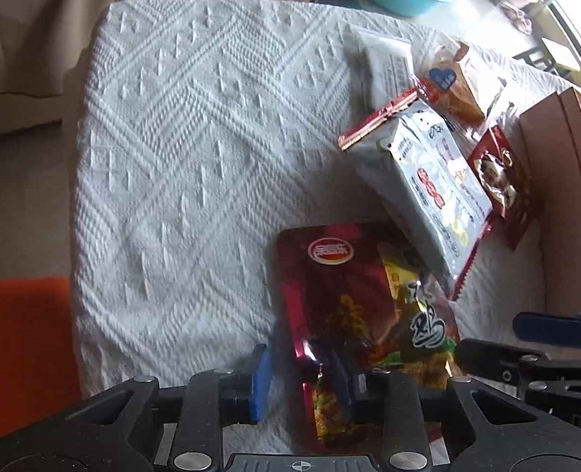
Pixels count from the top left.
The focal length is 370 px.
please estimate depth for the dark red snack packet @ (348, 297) 168 millimeters
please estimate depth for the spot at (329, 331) 163 millimeters
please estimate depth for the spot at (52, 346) 306 millimeters
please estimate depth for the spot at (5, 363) 285 millimeters
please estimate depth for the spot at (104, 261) 155 millimeters
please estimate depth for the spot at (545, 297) 234 millimeters
